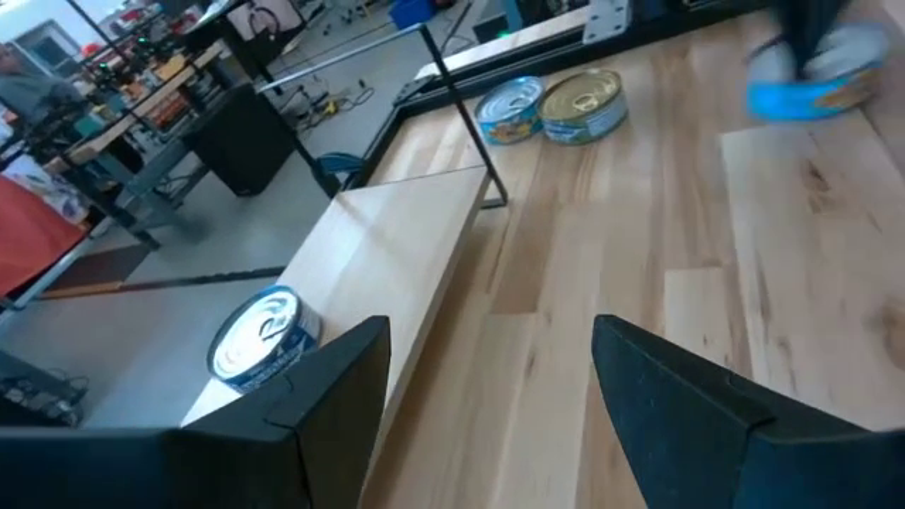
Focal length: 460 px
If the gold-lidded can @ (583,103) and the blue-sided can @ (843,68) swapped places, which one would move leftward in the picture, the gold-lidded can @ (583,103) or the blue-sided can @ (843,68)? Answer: the blue-sided can
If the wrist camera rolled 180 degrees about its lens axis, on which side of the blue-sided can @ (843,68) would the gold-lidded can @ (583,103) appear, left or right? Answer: right
